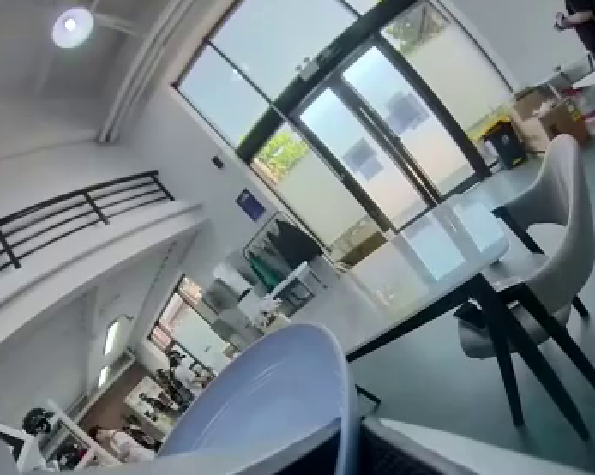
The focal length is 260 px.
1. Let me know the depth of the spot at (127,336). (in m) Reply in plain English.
From the viewpoint of this photo, the spot at (127,336) is 6.30 m away.
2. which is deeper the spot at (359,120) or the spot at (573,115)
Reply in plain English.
Checking the spot at (359,120) against the spot at (573,115), the farther from the camera turns out to be the spot at (359,120).
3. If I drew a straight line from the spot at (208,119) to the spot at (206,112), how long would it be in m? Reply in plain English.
The distance separating the spot at (208,119) and the spot at (206,112) is roughly 0.12 m.
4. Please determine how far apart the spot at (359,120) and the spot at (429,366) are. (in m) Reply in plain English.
distance from the spot at (359,120) to the spot at (429,366) is roughly 3.23 m
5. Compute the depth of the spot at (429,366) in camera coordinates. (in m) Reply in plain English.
The distance between the lens and the spot at (429,366) is 1.17 m.
